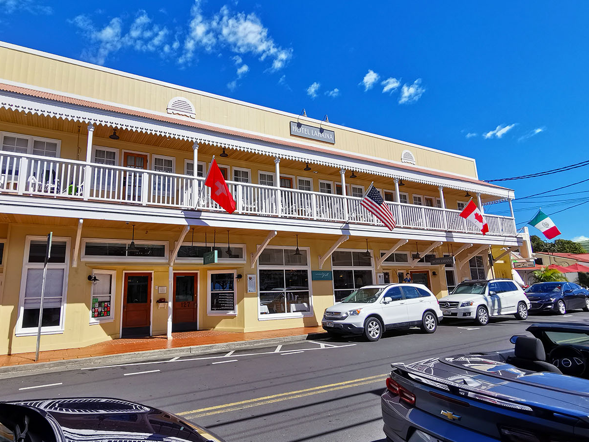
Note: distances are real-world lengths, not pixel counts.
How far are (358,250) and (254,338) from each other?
22.7 feet

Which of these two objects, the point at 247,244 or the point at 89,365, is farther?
the point at 247,244

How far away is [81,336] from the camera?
10454 millimetres

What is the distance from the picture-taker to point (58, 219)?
9810 millimetres

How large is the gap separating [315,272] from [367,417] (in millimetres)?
10290

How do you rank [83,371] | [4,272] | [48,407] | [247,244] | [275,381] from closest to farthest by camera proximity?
[48,407] < [275,381] < [83,371] < [4,272] < [247,244]

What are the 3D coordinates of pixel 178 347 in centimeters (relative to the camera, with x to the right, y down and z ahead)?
(-329, 359, 1001)

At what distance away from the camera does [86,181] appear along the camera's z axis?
966 cm

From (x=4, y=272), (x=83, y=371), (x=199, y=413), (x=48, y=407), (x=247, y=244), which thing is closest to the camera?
(x=48, y=407)

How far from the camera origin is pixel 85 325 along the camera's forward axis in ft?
34.8

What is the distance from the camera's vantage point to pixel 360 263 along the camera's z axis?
54.7 ft

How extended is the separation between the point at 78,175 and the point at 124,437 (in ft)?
35.7

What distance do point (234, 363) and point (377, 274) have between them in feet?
32.4

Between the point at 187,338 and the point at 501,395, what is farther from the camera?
the point at 187,338

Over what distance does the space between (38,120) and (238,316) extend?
9204 mm

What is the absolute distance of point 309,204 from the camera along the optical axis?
14137mm

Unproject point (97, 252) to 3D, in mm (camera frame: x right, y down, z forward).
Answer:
(-6340, 1005, 11205)

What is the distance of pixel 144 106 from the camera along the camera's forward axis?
43.4 feet

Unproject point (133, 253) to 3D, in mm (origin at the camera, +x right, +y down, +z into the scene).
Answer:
(-5372, 1070, 11660)

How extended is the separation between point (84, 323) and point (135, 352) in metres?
2.50

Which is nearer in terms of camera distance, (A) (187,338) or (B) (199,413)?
(B) (199,413)

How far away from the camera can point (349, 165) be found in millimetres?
14999

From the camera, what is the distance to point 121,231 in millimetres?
11681
